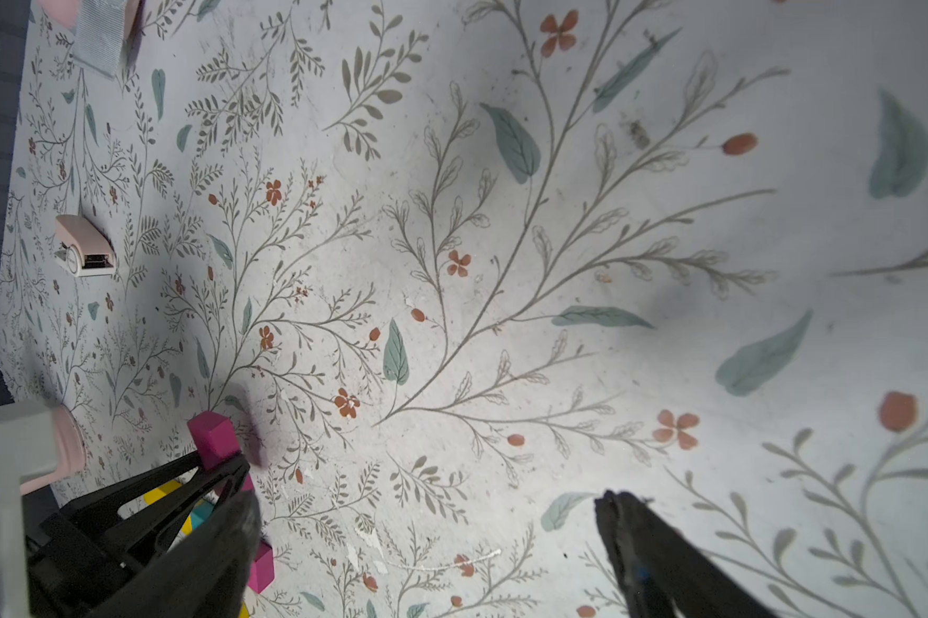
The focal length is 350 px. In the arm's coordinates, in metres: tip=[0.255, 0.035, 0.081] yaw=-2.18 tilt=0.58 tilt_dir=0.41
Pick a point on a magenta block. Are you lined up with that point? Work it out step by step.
Magenta block: at (265, 575)
Where the gripper would land: (523, 406)
Error right in the picture ≈ -0.200 m
Error up in the picture ≈ -0.177 m
Picture right, in the arm's axes = (cos(yaw), sin(yaw)) = (cos(-2.18), sin(-2.18)) = (-0.572, -0.820)
Picture up, in the arm's axes = (-sin(yaw), cos(yaw)) = (0.820, -0.572)
Move = error right × picture right + error up × picture up = -0.200 × (-0.572, -0.820) + (-0.177) × (0.820, -0.572) = (-0.031, 0.265) m
New position = tip + move = (0.255, 0.035) + (-0.031, 0.265) = (0.224, 0.300) m
Length of the move = √((-0.031)² + 0.265²) = 0.267 m
Lined up (within 0.02 m)? 0.267 ≥ 0.02, so no
